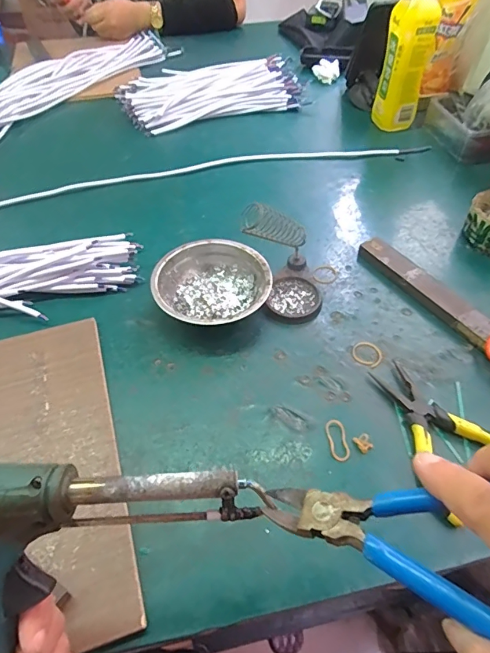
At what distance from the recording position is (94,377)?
0.429m

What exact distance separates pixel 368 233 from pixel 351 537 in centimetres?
45.2

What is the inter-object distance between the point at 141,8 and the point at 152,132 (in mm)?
394

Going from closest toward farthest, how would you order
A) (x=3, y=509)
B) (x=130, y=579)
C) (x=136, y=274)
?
1. (x=3, y=509)
2. (x=130, y=579)
3. (x=136, y=274)

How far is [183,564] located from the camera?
1.103 feet

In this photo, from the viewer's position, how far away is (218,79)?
76.0cm

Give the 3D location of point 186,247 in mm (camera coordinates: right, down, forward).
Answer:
(-66, -90, 503)

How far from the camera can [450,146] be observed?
67.3 centimetres

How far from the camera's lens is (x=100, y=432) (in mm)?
396

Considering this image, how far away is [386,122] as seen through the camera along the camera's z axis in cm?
70.0

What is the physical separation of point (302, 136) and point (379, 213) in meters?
0.228

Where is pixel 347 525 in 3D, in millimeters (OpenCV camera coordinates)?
(44, 86, 190)

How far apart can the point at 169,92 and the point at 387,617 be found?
1031 mm

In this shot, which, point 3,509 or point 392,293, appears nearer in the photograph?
point 3,509

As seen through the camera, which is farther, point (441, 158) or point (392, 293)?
point (441, 158)

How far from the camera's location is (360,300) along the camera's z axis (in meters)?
0.499

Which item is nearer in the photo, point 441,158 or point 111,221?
point 111,221

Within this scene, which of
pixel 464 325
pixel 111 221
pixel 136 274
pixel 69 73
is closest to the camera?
pixel 464 325

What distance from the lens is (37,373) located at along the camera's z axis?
43.3 centimetres

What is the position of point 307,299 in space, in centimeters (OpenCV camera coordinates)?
(7.0, -3.1, 50.0)

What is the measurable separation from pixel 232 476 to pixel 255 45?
1.035 metres

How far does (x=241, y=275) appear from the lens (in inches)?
20.26

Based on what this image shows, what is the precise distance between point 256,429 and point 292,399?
0.151ft
